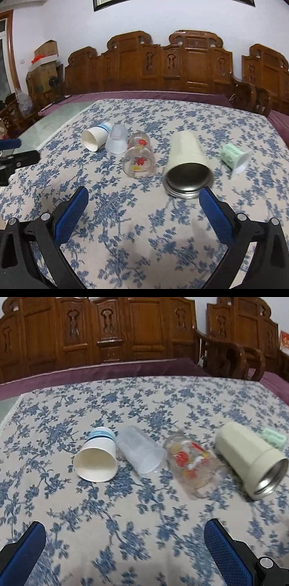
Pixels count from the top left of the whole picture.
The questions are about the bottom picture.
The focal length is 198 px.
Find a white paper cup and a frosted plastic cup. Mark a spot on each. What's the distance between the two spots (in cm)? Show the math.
White paper cup: pixel (97, 458), depth ≈ 30.5 cm
Frosted plastic cup: pixel (141, 454), depth ≈ 32.7 cm
Offset in the image plane ≈ 7.0 cm
Depth offset = 32.7 − 30.5 = 2.2 cm
Total distance = √(offset in the image plane² + depth offset²) = √(7.0² + 2.2²) = 7.3 cm
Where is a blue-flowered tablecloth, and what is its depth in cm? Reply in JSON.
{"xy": [126, 537], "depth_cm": 25.9}
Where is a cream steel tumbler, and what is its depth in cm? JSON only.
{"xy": [250, 458], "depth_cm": 26.2}
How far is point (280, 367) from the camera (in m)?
1.097
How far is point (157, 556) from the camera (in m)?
0.237
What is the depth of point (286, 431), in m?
0.424
